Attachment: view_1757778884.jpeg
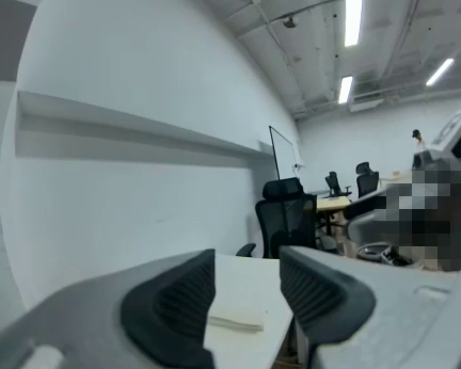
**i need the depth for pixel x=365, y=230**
0.124 m

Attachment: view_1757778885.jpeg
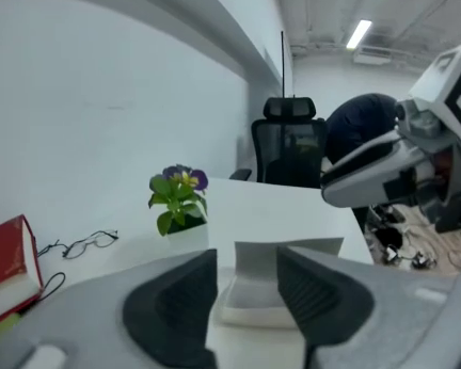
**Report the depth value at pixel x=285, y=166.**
1.009 m

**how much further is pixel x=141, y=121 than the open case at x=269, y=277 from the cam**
0.210 m

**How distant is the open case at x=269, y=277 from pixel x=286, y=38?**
3.652 m

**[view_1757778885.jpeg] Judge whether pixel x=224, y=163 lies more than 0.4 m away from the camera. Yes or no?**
Yes

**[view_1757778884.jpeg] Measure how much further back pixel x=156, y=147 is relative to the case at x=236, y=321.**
0.403 m

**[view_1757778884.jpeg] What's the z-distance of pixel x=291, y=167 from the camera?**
1.888 m

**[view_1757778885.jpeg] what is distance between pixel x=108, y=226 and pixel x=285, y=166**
0.964 m

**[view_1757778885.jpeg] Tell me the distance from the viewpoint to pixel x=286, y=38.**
2.240 m

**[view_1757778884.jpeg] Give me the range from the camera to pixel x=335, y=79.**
2.627 m

